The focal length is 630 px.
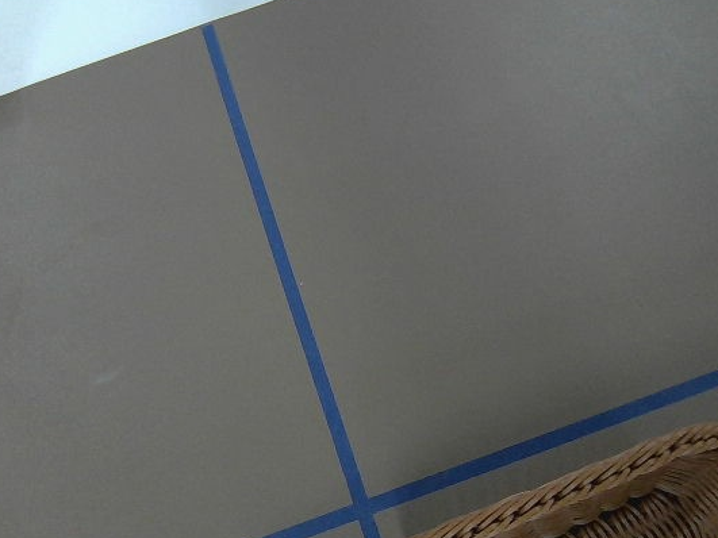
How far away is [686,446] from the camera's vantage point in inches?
13.07

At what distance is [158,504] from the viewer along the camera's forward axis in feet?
1.377

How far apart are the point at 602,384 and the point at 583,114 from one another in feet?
0.671

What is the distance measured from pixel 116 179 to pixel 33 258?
0.087 metres

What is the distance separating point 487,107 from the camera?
48.6cm

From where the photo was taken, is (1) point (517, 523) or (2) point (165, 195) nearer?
(1) point (517, 523)

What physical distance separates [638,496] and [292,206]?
30.7 centimetres

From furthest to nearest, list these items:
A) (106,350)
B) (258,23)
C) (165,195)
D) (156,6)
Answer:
(156,6) → (258,23) → (165,195) → (106,350)

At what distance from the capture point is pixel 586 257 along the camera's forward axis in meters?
0.443

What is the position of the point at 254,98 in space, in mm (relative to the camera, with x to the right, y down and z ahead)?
(-83, -137, 508)

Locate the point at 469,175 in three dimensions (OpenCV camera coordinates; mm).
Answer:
(83, -70, 471)

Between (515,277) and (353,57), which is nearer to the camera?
(515,277)

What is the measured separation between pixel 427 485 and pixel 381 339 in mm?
102

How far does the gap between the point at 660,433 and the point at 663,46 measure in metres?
0.295

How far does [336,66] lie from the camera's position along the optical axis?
1.671ft

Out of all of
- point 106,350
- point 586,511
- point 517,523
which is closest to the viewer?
point 517,523

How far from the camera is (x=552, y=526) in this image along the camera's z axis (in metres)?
0.361

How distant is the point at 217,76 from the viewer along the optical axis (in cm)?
51.7

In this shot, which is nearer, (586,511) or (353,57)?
(586,511)

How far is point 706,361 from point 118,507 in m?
0.407

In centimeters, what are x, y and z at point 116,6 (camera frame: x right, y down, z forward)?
(-25.6, -27.9, 67.7)

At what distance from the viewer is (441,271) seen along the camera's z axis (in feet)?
1.478

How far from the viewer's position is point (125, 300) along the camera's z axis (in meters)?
0.467
